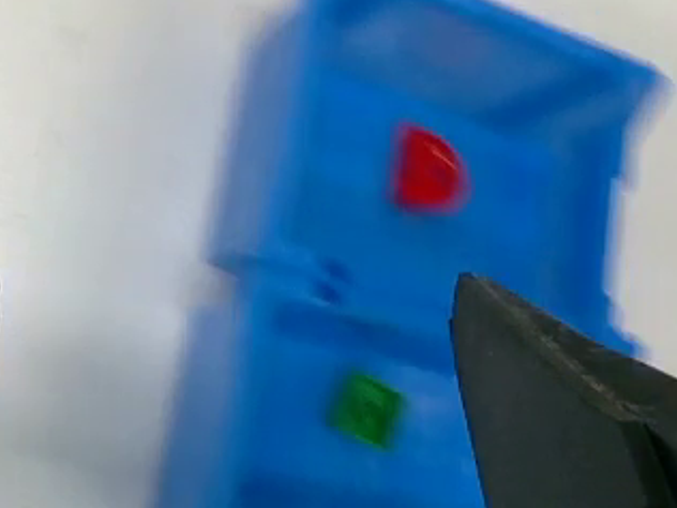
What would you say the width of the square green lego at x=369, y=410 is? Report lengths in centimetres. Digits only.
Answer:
4
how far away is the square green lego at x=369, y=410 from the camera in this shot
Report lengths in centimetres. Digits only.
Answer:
44
